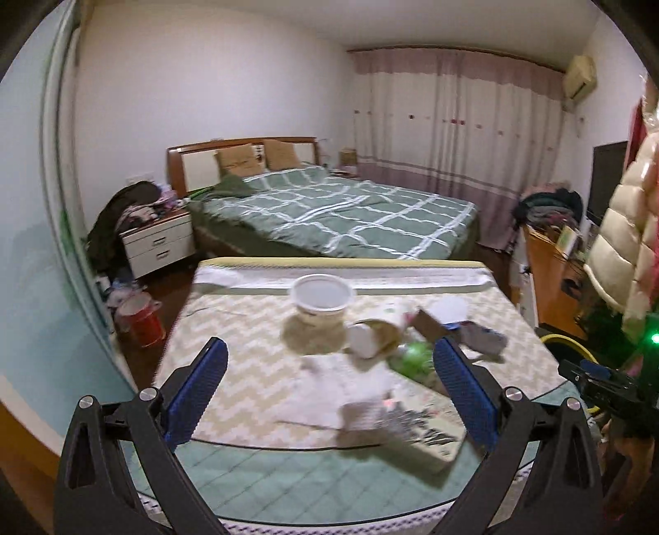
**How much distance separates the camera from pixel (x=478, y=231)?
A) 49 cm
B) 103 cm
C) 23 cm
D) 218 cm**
D

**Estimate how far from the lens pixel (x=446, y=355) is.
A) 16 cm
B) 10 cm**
B

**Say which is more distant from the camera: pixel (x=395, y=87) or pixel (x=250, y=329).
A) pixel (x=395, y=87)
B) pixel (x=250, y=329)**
A

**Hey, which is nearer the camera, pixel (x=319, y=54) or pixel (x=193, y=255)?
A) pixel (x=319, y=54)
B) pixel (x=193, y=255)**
B

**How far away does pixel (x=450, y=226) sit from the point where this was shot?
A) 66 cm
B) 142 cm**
B

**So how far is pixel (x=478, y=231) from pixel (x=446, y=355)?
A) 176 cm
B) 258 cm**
B

